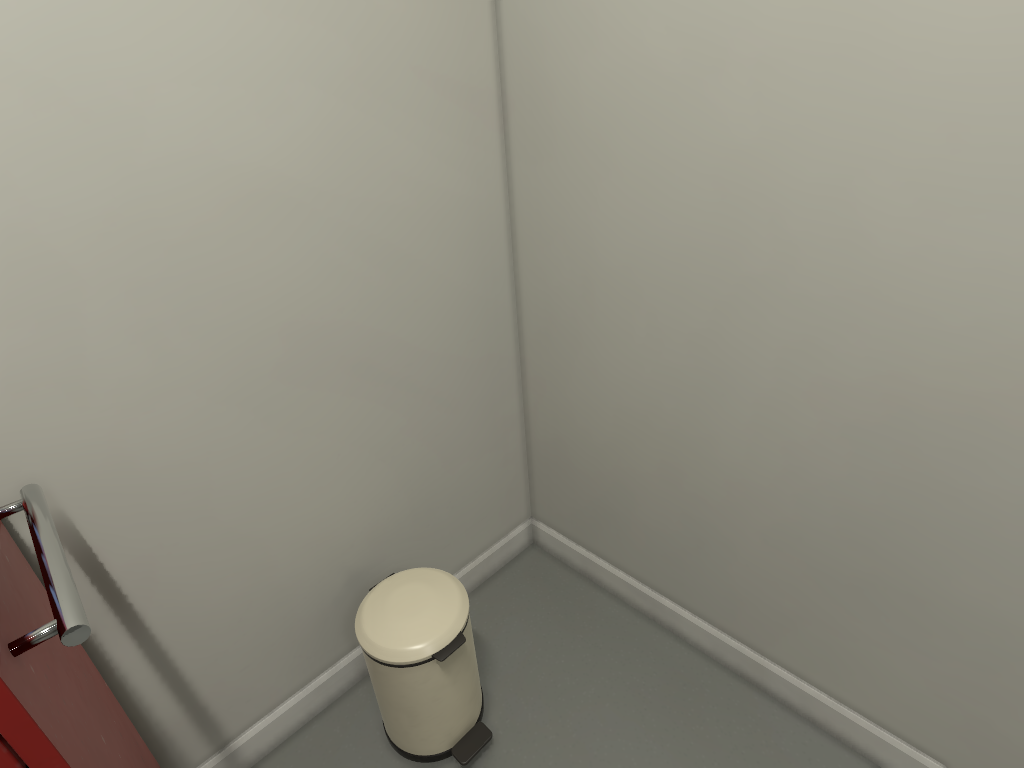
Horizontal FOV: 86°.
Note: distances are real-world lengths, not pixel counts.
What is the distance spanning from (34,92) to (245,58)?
29.2 centimetres

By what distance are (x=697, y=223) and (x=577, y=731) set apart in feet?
3.857

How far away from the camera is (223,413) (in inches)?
39.90

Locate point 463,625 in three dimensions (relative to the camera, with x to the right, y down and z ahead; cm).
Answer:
(-10.3, 51.3, 115.9)

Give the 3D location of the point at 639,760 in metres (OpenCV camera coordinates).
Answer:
(0.287, 0.848, 1.228)

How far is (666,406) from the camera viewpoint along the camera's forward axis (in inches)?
49.25

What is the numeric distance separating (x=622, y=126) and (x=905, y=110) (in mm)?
472

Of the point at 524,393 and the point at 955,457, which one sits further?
the point at 524,393

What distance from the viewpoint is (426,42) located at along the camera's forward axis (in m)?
1.091

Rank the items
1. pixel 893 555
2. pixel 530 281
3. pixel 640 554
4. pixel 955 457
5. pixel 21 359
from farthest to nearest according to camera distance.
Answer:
pixel 640 554
pixel 530 281
pixel 893 555
pixel 955 457
pixel 21 359

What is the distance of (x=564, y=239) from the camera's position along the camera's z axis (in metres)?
1.282

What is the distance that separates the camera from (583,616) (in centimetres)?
157.9

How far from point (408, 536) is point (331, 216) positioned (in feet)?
2.726

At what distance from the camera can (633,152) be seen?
1.075 m

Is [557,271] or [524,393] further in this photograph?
[524,393]

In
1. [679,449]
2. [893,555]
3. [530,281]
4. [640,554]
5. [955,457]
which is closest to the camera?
[955,457]

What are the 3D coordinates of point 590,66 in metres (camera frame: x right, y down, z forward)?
(0.154, -0.625, 1.072)

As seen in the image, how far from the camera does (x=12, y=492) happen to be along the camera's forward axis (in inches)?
32.45

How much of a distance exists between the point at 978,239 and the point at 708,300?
415mm

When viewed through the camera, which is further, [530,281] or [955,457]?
[530,281]

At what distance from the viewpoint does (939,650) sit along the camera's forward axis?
100.9 cm

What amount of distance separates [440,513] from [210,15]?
117.3 centimetres

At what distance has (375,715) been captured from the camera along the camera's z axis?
53.67 inches
